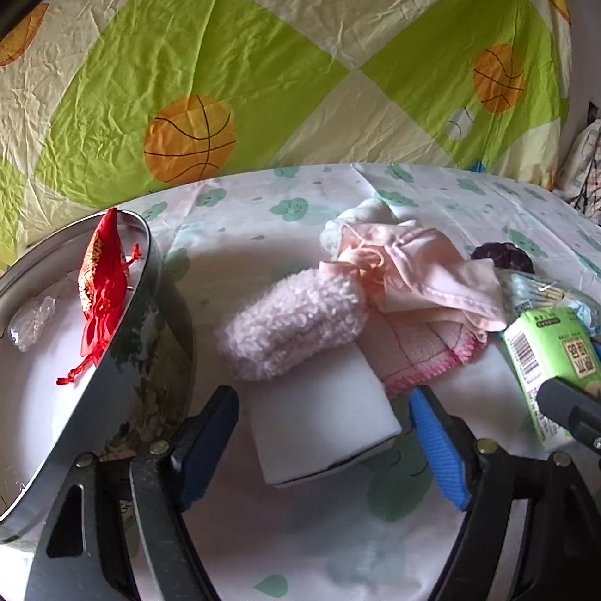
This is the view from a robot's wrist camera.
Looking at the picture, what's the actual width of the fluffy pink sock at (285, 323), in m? 0.035 m wide.
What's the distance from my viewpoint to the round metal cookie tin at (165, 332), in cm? 12.2 cm from the camera.
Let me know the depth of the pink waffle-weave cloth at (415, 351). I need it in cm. Somewhere near 14.6 cm.
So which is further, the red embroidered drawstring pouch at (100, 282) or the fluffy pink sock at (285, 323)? The red embroidered drawstring pouch is the farther one.
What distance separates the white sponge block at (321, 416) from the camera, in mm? Depth: 107 mm.
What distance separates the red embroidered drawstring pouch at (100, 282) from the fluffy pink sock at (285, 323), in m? Roughly 0.139 m.
